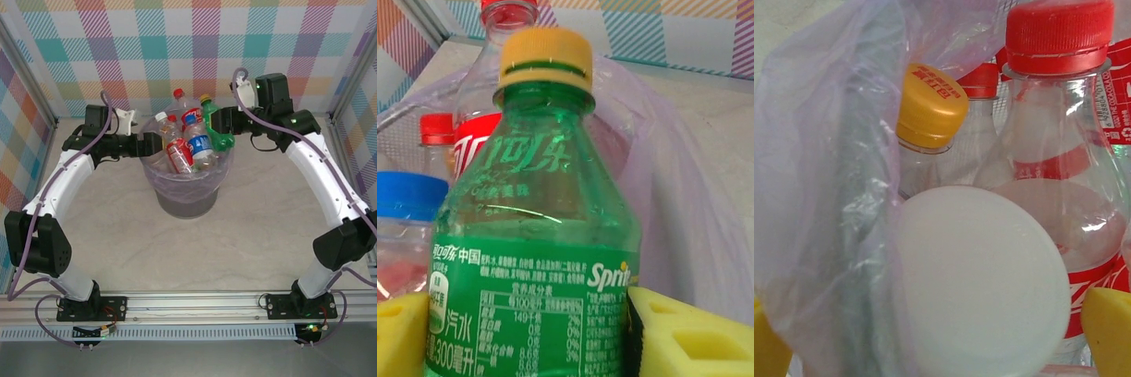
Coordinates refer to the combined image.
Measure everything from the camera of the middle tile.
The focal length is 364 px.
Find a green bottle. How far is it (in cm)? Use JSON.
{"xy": [536, 256], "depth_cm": 7.4}
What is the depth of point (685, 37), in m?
0.47
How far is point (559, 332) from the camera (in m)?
0.07
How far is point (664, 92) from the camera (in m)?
0.50
